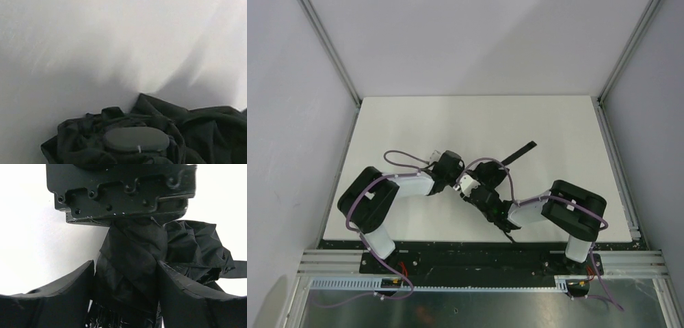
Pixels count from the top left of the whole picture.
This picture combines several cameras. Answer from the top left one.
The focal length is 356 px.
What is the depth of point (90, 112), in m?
0.15
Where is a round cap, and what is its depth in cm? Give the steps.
Location: (136, 139)
Endpoints: (103, 139), (169, 139)
Size in the image = 169 - 103 = 66 px
Real size ≈ 2.5 cm
Depth = focal length × real size / size in the image = 356 × 2.5 / 66 = 13.5 cm
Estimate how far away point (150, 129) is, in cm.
14.4
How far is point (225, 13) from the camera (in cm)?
18.4
